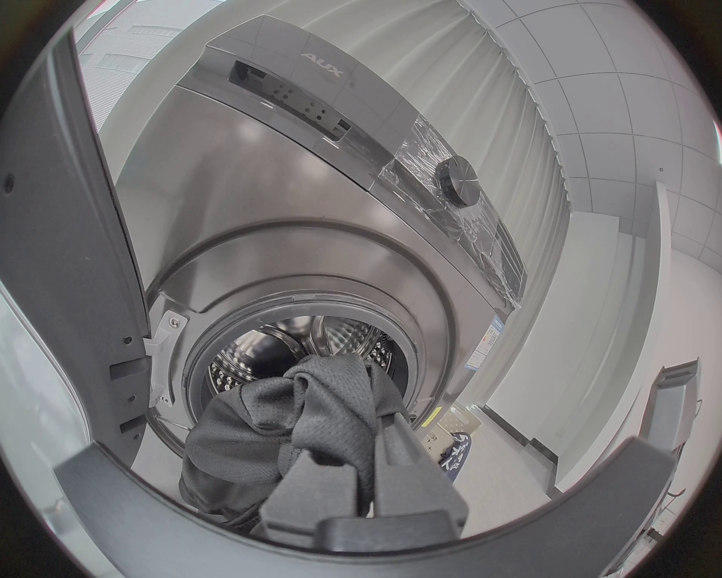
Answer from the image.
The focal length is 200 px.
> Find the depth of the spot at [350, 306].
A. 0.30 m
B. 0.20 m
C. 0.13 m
B
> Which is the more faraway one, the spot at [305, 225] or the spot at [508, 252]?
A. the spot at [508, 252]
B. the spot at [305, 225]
A
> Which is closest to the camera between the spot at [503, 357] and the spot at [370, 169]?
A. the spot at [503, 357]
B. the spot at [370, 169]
B
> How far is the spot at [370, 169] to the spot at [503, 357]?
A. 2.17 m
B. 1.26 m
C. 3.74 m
A
